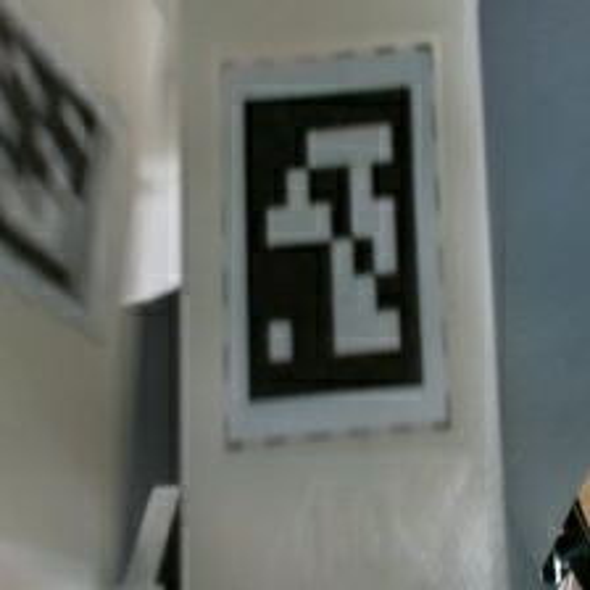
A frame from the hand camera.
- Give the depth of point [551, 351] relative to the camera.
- About 24 cm.
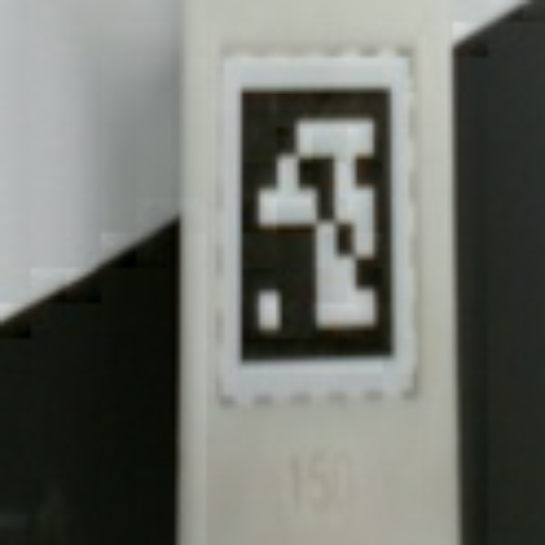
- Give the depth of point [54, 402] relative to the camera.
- About 12 cm.
